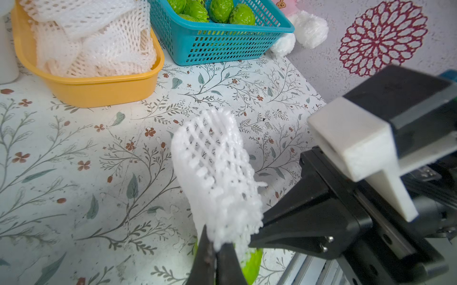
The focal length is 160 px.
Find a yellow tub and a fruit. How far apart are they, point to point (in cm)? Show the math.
Yellow tub: at (89, 92), depth ≈ 20.5 cm
Fruit: at (241, 15), depth ≈ 42.7 cm
Difference in the image plane ≈ 34.5 cm
Depth difference = 42.7 − 20.5 = 22.2 cm
Straight-line distance = √(difference in the image plane² + depth difference²) = √(34.5² + 22.2²) = 41.0 cm
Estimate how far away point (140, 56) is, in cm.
23.3
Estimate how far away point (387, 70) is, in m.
0.080
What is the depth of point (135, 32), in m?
0.236
